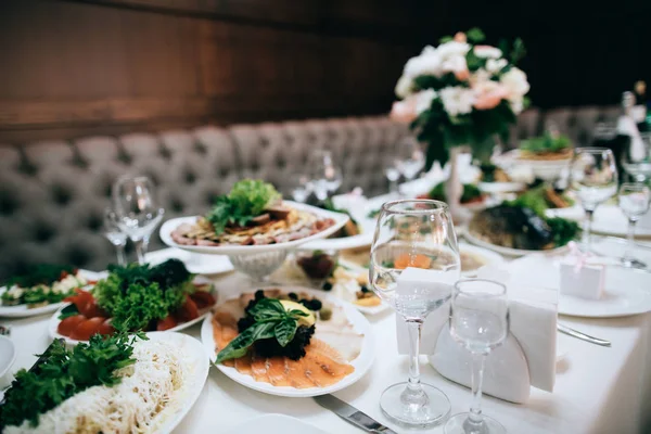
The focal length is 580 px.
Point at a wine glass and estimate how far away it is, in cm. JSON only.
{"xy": [415, 293], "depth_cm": 58.6}
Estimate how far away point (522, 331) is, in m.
0.60
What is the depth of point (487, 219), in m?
1.05
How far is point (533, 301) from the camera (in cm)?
59.6
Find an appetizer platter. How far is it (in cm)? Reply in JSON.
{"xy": [252, 222], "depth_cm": 85.3}
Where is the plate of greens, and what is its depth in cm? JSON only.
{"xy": [135, 303], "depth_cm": 74.0}
